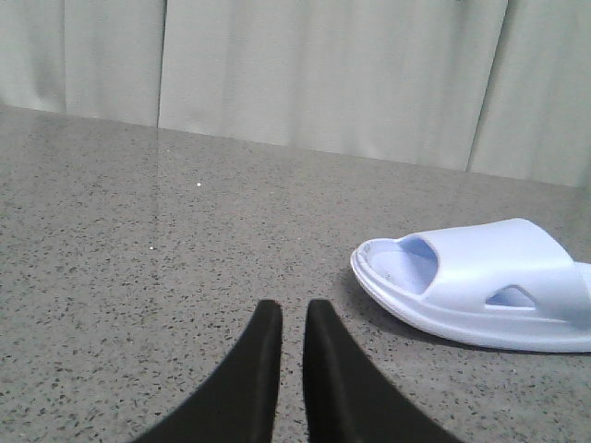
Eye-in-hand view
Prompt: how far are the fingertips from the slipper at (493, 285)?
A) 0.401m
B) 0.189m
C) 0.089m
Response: B

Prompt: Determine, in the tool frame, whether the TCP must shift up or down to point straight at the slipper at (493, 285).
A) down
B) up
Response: A

